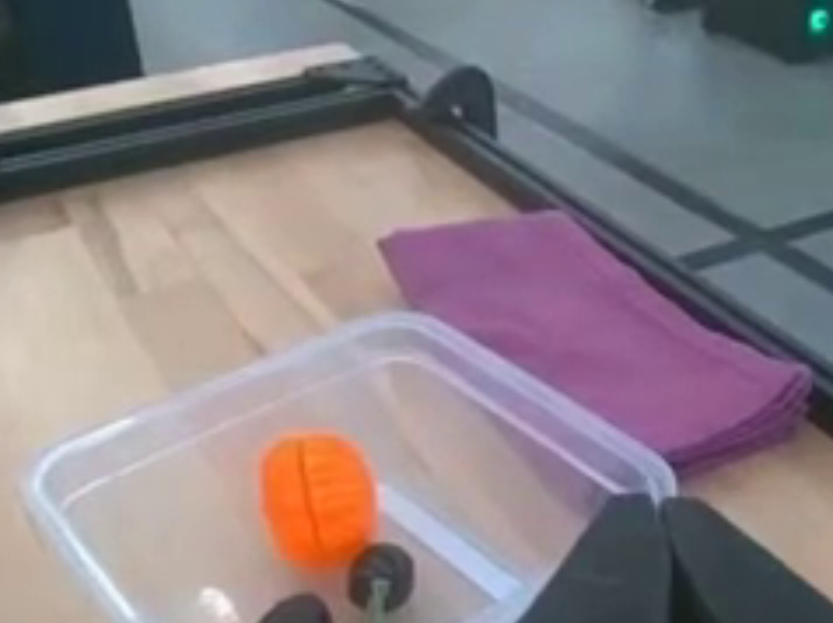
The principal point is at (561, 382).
Determine the 3D coordinates of the orange ball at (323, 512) in the camera frame, defined as x right, y down, z forward, and express them in inches.
(-3.3, 2.0, 16.1)
